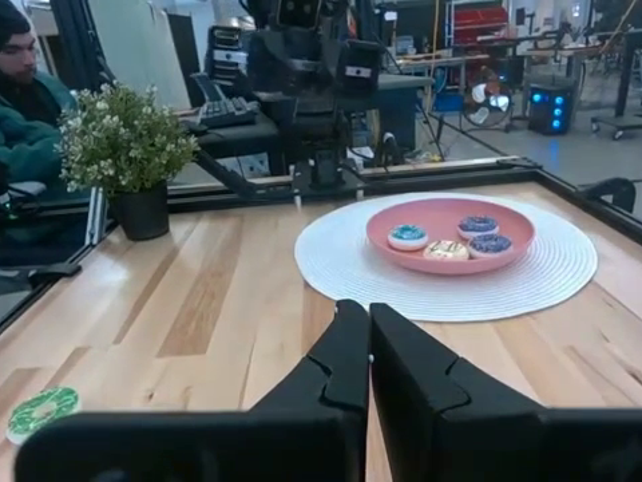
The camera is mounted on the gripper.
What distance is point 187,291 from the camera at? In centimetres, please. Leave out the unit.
49.9
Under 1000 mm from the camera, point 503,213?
yes
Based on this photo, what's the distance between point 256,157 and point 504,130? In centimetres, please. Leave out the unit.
341.2
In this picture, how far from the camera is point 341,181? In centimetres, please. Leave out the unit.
73.6
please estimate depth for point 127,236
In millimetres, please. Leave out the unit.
656
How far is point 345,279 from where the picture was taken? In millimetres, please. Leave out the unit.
488
